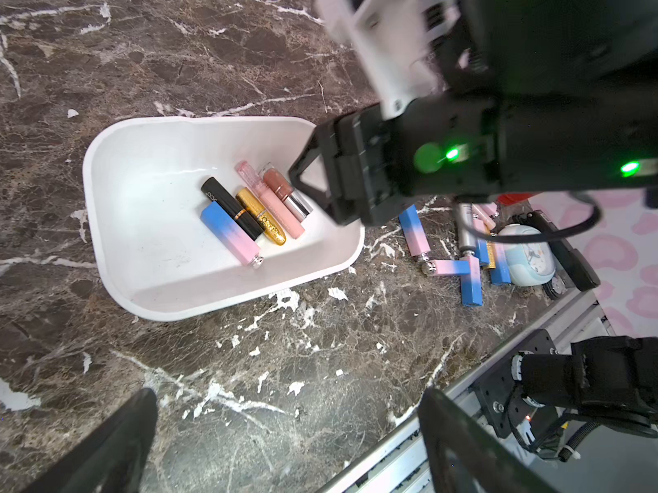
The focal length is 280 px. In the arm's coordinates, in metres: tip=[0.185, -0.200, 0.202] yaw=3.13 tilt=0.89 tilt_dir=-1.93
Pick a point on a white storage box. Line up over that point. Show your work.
White storage box: at (172, 274)
Spot straight below the gripper: (209, 371)
Offset right in the picture: about -0.044 m
Offset up in the picture: about 0.083 m
Picture right, in the arm's axes = (cos(yaw), sin(yaw)) = (cos(3.13), sin(3.13)) = (-1.000, 0.012)
Picture up, in the arm's axes = (-sin(yaw), cos(yaw)) = (-0.012, -1.000)
Move = offset right * picture right + offset up * picture up = -0.044 * (-1.000, 0.012) + 0.083 * (-0.012, -1.000) = (0.043, -0.084) m
New position = tip + move = (0.185, -0.200) + (0.043, -0.084) = (0.228, -0.284) m
Length of the move = sqrt(0.043^2 + (-0.084)^2) = 0.094 m
Lined up before moving (within 0.02 m)? 0.094 >= 0.02, so no
